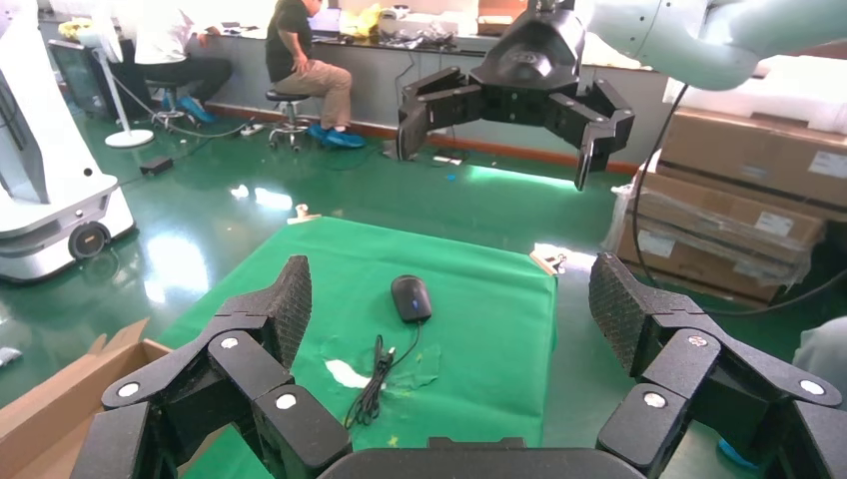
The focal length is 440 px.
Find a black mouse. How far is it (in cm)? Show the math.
Position in the image: (410, 297)
Edges: (394, 305), (428, 293)
Apparent size = √((428 - 394)² + (305 - 293)²) = 36 px
True size ≈ 6.0 cm
Distance from the camera = focal length · true size / apparent size = 440 · 6.0 / 36 = 73.3 cm
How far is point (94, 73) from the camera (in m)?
3.377
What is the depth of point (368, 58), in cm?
312.8
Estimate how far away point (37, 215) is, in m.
1.883
